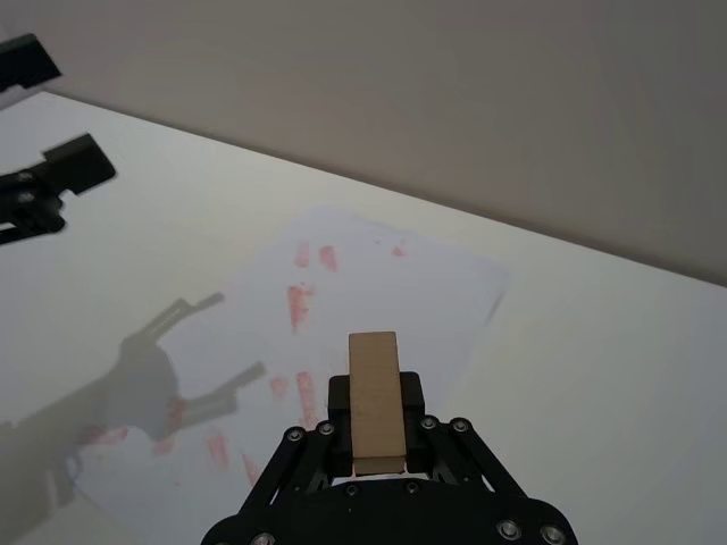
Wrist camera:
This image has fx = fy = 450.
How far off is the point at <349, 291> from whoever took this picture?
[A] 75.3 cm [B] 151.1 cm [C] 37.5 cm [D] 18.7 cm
[C] 37.5 cm
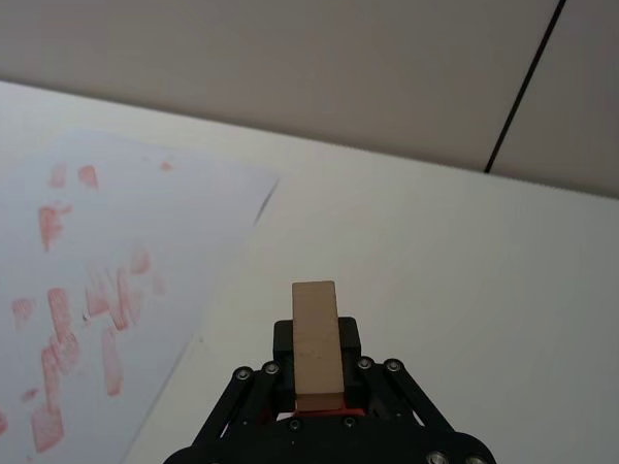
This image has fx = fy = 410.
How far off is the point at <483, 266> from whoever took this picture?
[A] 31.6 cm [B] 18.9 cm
[A] 31.6 cm
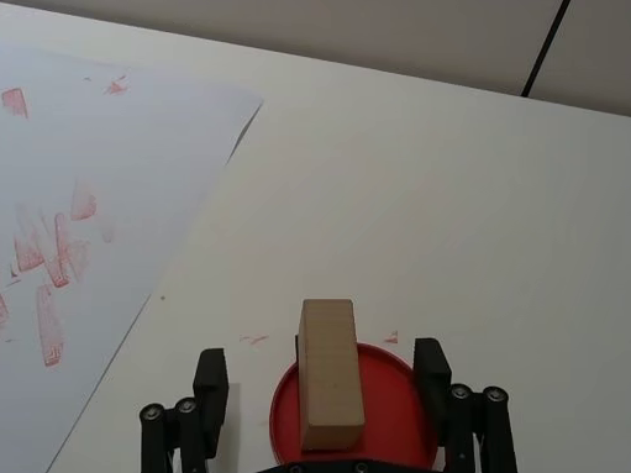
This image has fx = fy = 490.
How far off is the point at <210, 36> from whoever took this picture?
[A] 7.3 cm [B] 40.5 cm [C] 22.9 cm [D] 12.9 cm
[B] 40.5 cm
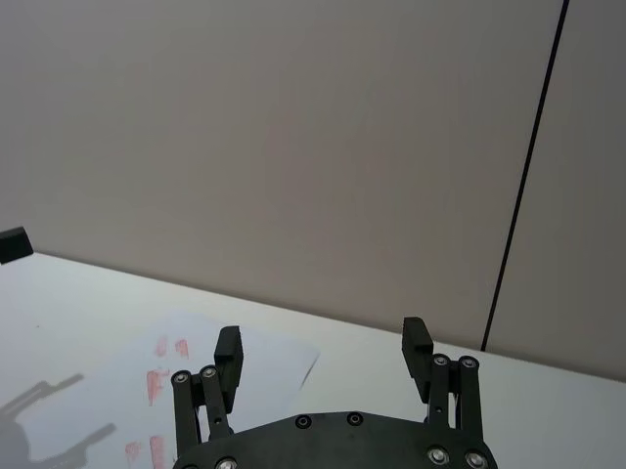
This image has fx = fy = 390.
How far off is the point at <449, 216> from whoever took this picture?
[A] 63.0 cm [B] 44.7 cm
[B] 44.7 cm
